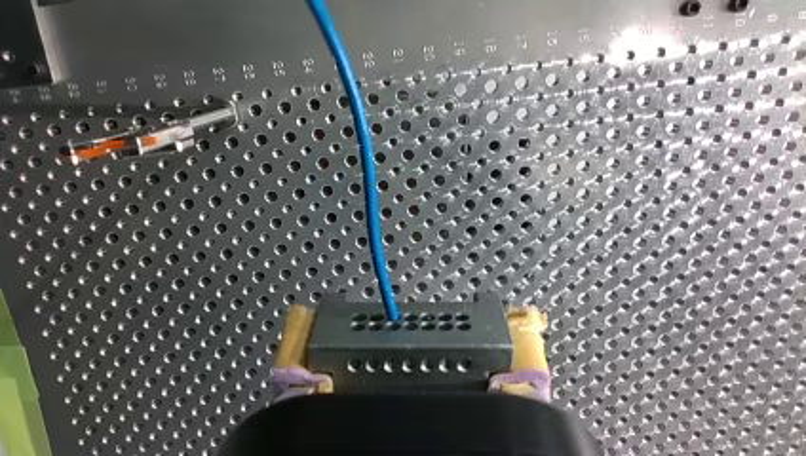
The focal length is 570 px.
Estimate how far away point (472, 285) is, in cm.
42.9
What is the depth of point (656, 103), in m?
0.384
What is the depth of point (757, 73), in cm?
37.7
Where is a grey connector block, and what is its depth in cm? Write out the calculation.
Position in the image: (438, 350)
Opposite edges: (310, 342), (512, 342)
Size in the image = 512 - 310 = 202 px
Actual size: about 4.0 cm
Distance = focal length * actual size / size in the image = 570 * 4.0 / 202 = 11.3 cm
